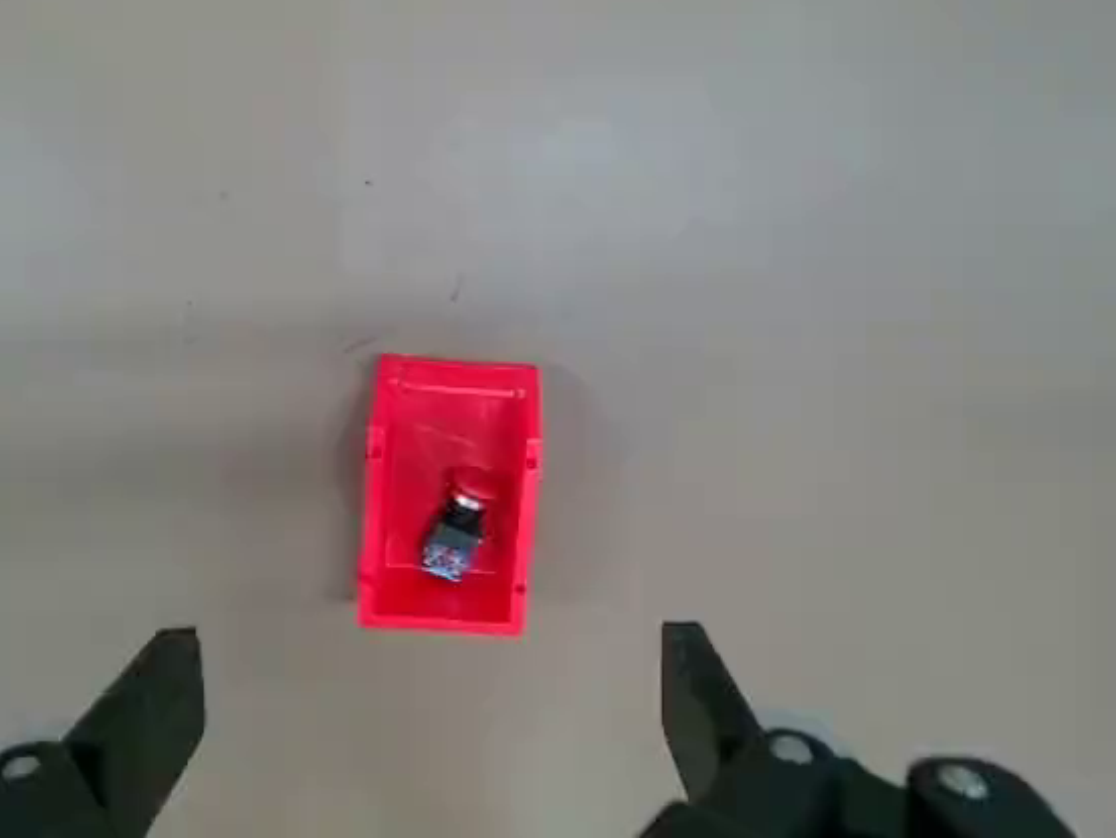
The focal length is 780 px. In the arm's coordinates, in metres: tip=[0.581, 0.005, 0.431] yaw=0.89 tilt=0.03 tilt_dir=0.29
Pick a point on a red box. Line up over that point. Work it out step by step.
Red box: pixel (444, 414)
Going straight down, the gripper lands at: (457, 355)
Gap right in the picture ~ -0.009 m
Gap up in the picture ~ -0.042 m
Picture right, in the arm's axes = (cos(yaw), sin(yaw)) = (cos(0.89), sin(0.89)) = (0.629, 0.777)
Picture up, in the arm's axes = (-sin(yaw), cos(yaw)) = (-0.777, 0.629)
Move = gap right * picture right + gap up * picture up = -0.009 * (0.629, 0.777) + (-0.042) * (-0.777, 0.629) = (0.027, -0.033) m
Goal = tip + move = (0.581, 0.005) + (0.027, -0.033) = (0.608, -0.028) m
Distance to move = sqrt(0.027**2 + (-0.033)**2) = 0.043 m
Lined up before moving (within 0.02 m)? 0.043 >= 0.02, so no
